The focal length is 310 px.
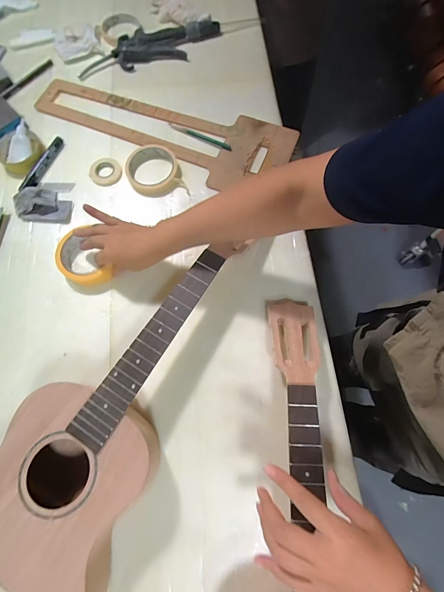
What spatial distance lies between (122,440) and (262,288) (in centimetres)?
28.5

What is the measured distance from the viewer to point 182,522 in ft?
1.286

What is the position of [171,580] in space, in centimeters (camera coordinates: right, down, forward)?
(-6.1, 34.6, 37.3)

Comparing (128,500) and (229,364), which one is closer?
(128,500)

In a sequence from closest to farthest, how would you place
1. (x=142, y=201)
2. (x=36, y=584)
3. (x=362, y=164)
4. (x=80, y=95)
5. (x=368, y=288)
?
1. (x=362, y=164)
2. (x=36, y=584)
3. (x=142, y=201)
4. (x=80, y=95)
5. (x=368, y=288)

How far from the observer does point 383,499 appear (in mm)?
1067

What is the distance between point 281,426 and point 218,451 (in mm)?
92

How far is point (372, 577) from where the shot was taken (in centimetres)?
24.9

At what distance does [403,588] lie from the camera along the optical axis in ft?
0.798

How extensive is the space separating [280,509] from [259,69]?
758mm

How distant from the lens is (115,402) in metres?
0.364

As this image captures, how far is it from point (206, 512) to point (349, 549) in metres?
0.197

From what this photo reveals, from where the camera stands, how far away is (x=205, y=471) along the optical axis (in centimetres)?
41.0

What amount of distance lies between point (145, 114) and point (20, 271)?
37.8cm

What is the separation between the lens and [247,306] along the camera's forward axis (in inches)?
18.81

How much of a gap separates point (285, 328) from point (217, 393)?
0.444 feet

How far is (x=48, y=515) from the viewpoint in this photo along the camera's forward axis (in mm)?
326

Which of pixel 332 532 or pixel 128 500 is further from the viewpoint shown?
pixel 128 500

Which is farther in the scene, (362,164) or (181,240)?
(181,240)

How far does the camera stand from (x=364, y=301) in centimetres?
103.7

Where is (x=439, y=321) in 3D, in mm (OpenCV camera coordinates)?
(172, 20, 243)

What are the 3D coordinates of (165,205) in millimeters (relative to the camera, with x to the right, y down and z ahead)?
(-100, -161, 548)

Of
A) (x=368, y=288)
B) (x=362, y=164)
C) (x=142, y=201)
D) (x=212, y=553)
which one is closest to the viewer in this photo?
(x=362, y=164)
